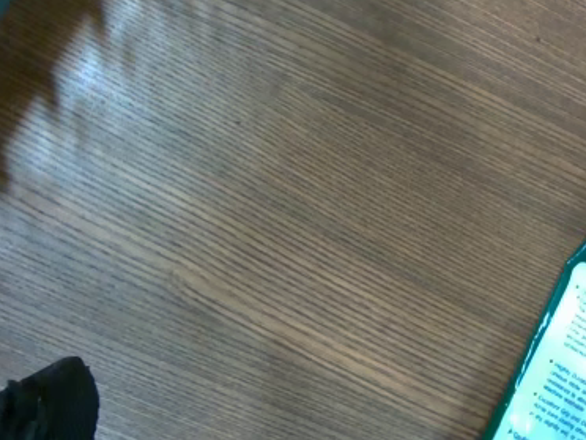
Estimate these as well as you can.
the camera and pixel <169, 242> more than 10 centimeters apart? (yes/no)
Yes.
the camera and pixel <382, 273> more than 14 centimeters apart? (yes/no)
Yes.
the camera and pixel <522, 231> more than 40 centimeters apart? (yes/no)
No.
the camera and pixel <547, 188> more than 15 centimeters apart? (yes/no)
Yes.
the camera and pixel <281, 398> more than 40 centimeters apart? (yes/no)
No.
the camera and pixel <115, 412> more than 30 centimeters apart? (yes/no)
No.
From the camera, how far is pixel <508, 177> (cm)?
~21.7 centimeters.
